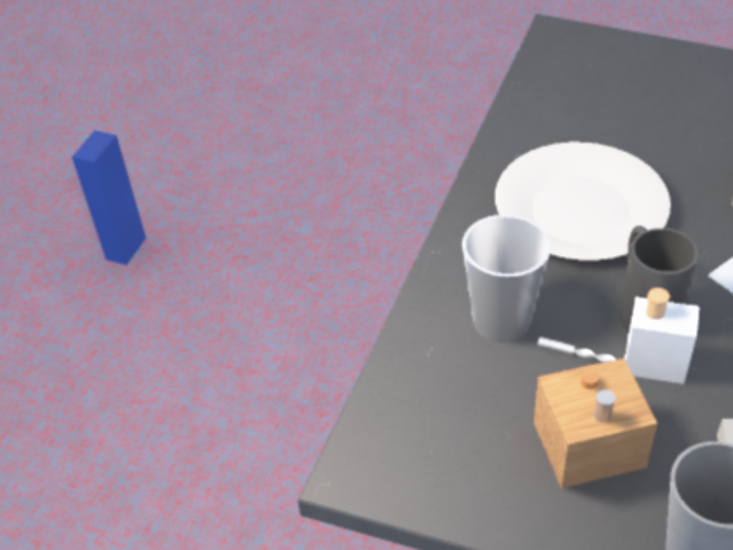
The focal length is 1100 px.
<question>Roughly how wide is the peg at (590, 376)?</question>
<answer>17 millimetres</answer>
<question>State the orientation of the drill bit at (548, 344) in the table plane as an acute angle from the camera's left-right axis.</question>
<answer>22 deg</answer>
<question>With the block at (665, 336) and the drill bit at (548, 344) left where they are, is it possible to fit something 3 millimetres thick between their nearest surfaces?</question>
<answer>Yes</answer>
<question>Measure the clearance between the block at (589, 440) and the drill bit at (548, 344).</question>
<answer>47 millimetres</answer>
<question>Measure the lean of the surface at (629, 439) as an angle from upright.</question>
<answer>1 deg</answer>
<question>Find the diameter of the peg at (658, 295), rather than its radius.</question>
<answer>20 millimetres</answer>
